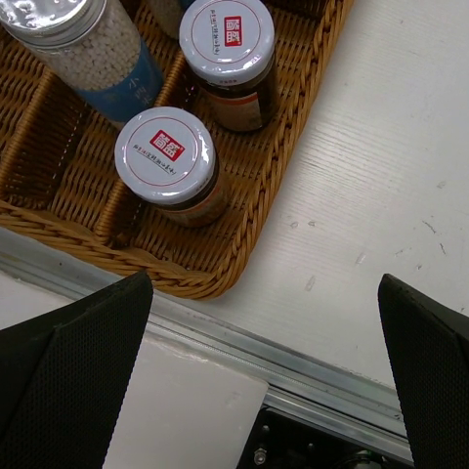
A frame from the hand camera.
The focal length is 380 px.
Operator: Lateral shift needed to align the end effector with the short jar located at 165,153? A rough figure will do.
Robot: Left 6 cm
Operator: Lateral shift needed to align the end effector with the wicker tray located at 43,181? A rough figure will do.
Robot: Left 19 cm
Operator: What's the approach distance from the fingertips to the short jar located at 165,153? A rough figure will do.
Robot: 11 cm
Operator: How much reach is still needed along the approach axis to get level with the wicker tray located at 43,181? A rough figure will do.
Robot: 16 cm
